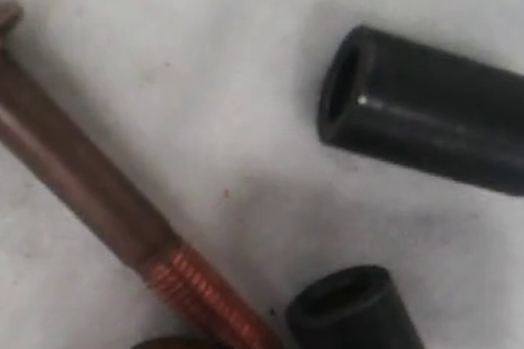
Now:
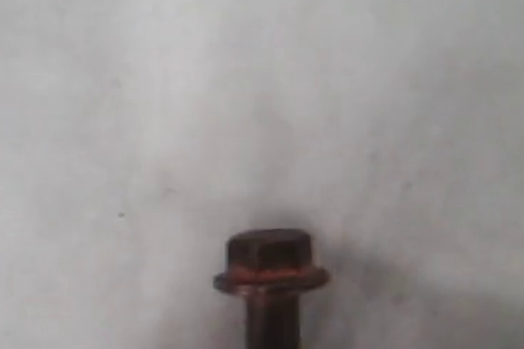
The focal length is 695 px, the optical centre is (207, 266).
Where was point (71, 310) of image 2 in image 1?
out of view
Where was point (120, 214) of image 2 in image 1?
out of view
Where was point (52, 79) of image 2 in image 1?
out of view
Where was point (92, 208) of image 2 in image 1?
out of view
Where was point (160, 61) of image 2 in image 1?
out of view
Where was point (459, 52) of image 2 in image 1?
out of view
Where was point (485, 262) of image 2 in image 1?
out of view
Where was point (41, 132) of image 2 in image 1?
out of view
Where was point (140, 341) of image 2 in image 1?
out of view
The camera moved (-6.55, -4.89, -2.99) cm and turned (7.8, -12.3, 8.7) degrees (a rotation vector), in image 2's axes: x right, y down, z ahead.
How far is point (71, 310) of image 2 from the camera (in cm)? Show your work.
In image 1: out of view, so can't triangulate
Estimated depth ≈ 14.1 cm
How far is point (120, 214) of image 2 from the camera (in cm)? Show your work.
In image 1: out of view, so can't triangulate
Estimated depth ≈ 14.0 cm
